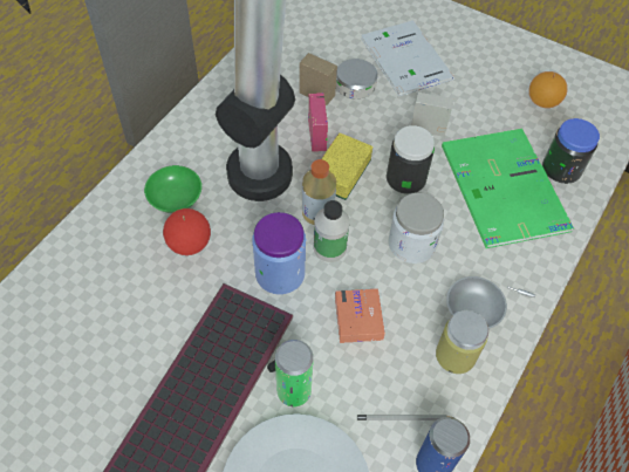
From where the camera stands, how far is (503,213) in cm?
128.4

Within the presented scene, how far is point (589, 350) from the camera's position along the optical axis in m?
2.156

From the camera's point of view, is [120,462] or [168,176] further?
[168,176]

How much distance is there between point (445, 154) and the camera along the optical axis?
1365 mm

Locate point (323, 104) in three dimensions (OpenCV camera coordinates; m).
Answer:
(0.017, -0.241, 1.329)

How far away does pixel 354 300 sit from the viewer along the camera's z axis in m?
1.166

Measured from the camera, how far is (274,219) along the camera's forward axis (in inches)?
44.18

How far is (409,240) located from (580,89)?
568 millimetres

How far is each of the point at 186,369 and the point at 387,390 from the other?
0.309m

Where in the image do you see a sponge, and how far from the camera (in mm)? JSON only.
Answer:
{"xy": [347, 162], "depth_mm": 1301}

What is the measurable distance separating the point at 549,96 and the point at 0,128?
1.969 m

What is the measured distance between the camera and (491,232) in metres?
1.262

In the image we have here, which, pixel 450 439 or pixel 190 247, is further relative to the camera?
pixel 190 247

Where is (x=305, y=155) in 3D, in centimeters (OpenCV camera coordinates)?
(-1.8, -15.2, 136.0)

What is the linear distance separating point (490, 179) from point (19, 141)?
184.0 centimetres

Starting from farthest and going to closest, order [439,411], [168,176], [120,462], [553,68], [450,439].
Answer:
[553,68] → [168,176] → [439,411] → [120,462] → [450,439]

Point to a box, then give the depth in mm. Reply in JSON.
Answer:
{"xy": [318, 122], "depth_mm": 1305}

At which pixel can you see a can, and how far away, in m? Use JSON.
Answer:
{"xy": [356, 79], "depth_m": 1.422}

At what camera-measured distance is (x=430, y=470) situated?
999mm

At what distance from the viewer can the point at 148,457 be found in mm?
1031
